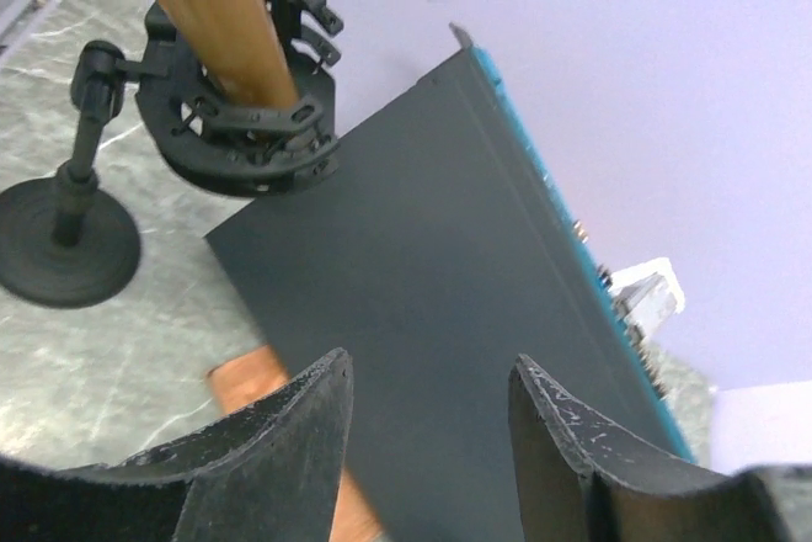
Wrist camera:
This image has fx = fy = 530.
Looking at this photo, what's the depth of the black shock mount at (246,105)?
Answer: 22 centimeters
Looking at this photo, what's the depth of the gold microphone at (234,43)?
Answer: 19 centimeters
quick check: the gold microphone at (234,43) left or right of the tool tip
Answer: left
Is the black shock mount at (246,105) leftward or rightward of the gripper?
Answer: left
